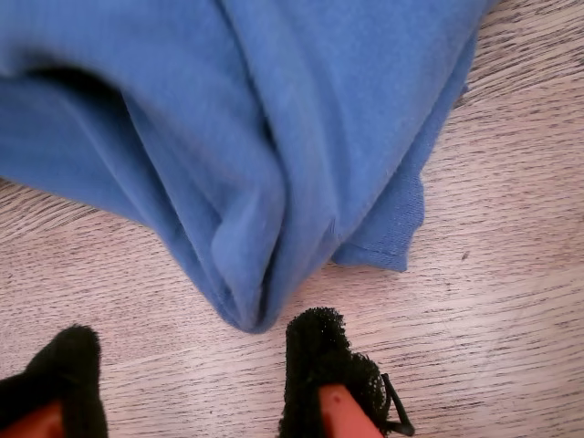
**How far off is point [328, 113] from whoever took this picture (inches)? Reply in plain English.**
Somewhere near 4.5 inches.

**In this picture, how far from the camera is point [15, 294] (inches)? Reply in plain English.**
About 7.2 inches from the camera.

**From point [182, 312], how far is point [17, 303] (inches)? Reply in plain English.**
Around 4.1 inches, point to point.

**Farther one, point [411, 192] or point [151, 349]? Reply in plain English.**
Farther: point [151, 349]

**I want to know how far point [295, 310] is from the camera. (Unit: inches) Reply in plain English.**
Estimated at 5.8 inches.

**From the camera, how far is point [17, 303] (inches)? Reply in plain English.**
The camera is 7.1 inches from point [17, 303].

